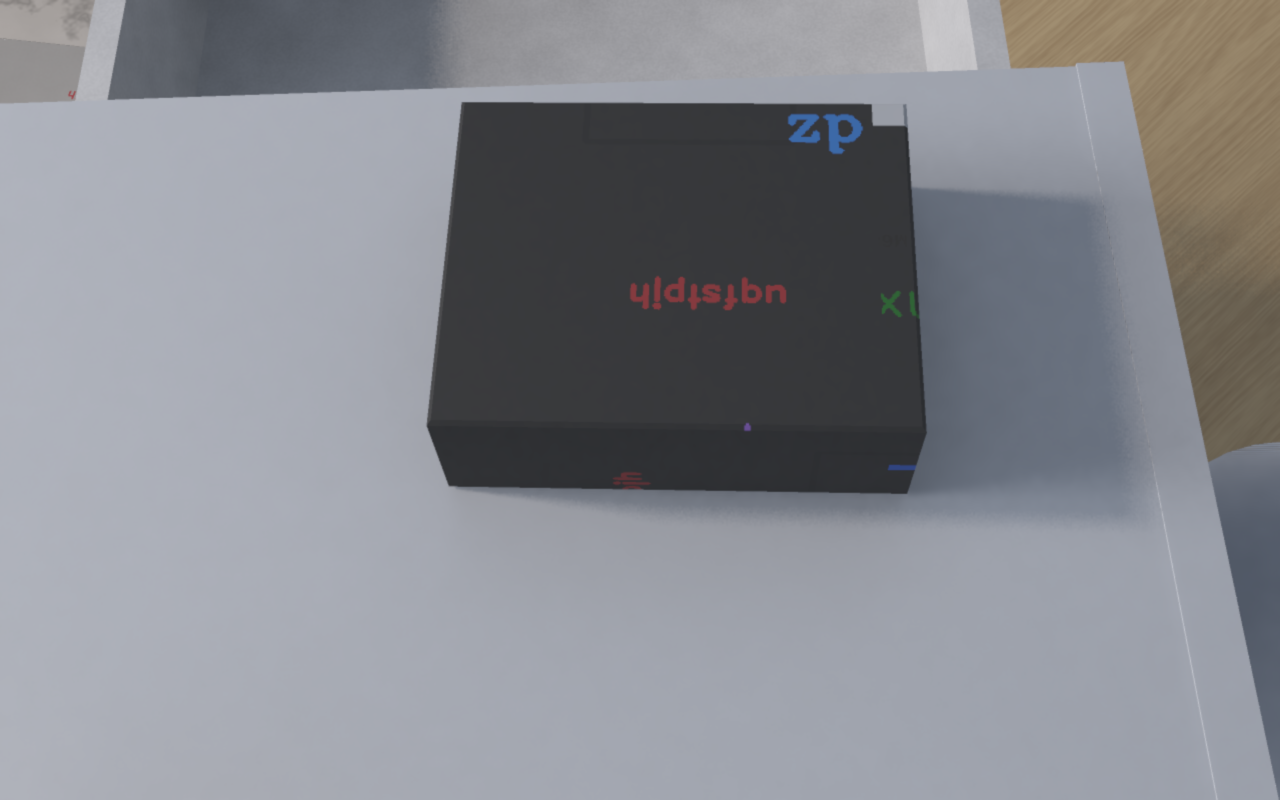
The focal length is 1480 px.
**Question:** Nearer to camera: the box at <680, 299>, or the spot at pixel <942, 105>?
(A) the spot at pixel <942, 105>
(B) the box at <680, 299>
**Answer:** B

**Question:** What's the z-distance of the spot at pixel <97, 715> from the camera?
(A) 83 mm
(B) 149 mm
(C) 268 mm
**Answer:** C

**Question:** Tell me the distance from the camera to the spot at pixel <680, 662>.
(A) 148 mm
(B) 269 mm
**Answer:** B

